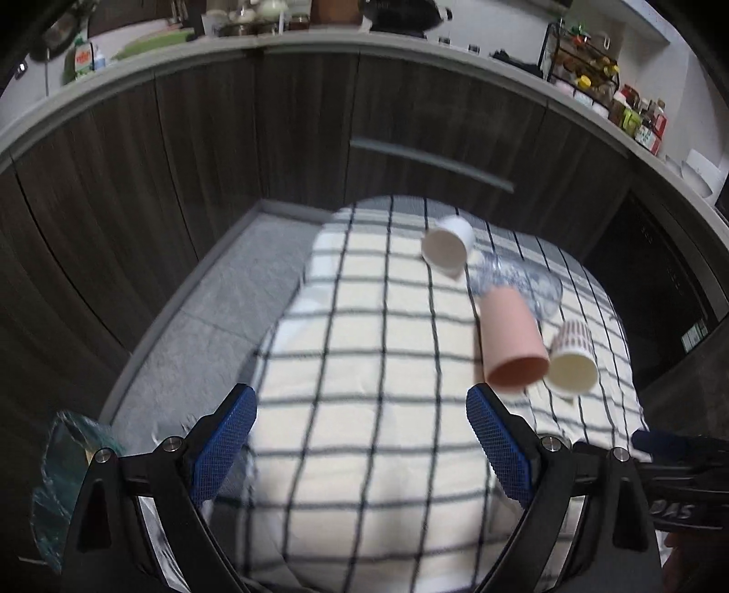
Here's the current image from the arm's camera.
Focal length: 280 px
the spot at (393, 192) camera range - 97.2 cm.
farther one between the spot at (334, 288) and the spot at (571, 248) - The spot at (571, 248).
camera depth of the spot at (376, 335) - 30.8 cm.
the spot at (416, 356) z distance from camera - 29.8 cm.
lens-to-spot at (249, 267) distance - 101.7 cm.
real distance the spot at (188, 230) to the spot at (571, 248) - 140.7 cm.
